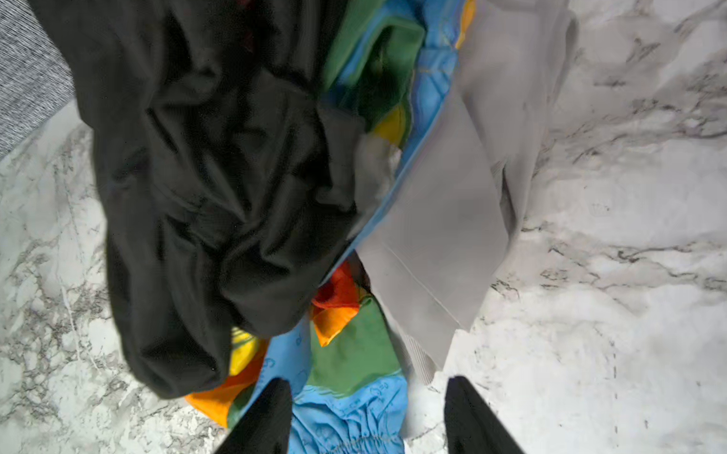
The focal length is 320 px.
The picture puts the spot at pixel (241, 213) at a depth of 10 cm.
In camera coordinates, the spot at pixel (600, 153) has a depth of 18 cm.
The z-distance from the camera to the spot at pixel (639, 77) is 18 cm.
The estimated depth of the spot at pixel (190, 252) from the camera is 11 cm.
The range from the camera to the spot at pixel (367, 368) is 19 cm.
Relative to the camera, the spot at pixel (504, 286) sits at a depth of 20 cm.
